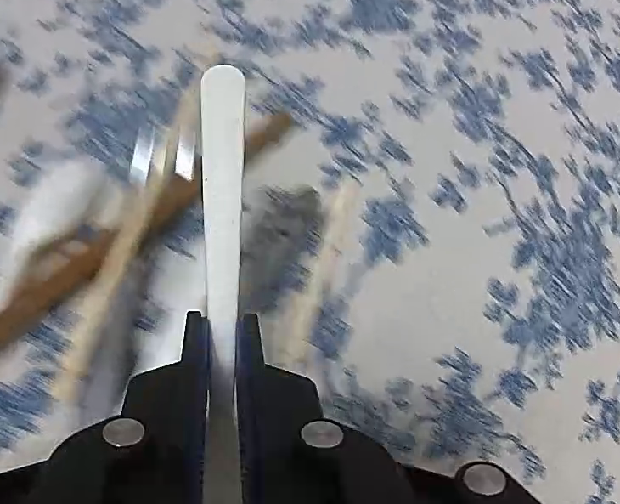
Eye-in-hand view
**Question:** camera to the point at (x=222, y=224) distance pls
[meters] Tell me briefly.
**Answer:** Looks like 0.129 m.

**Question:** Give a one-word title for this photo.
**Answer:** Utensils

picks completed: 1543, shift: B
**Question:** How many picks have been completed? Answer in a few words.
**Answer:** 1543 picks

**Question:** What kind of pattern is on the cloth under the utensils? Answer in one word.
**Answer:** Floral

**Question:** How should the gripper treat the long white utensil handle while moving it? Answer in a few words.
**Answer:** Keep a firm, steady grip

